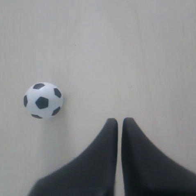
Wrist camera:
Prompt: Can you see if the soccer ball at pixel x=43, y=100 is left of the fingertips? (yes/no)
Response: Yes.

